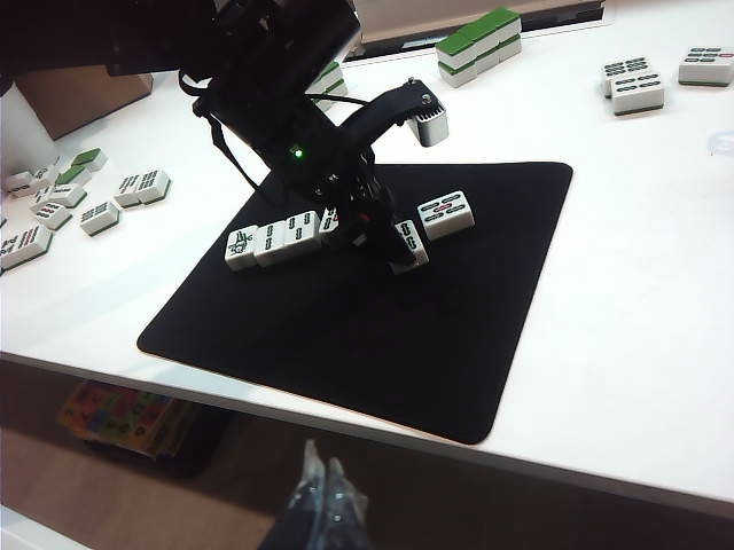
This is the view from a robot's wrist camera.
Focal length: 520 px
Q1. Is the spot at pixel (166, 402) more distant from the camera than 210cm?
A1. Nope.

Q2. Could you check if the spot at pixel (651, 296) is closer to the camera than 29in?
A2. Yep.

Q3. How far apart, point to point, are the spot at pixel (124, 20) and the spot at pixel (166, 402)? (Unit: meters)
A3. 1.068m.

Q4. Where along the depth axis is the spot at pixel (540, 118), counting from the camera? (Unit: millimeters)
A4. 558mm.

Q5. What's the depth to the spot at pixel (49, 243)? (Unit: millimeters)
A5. 737mm.

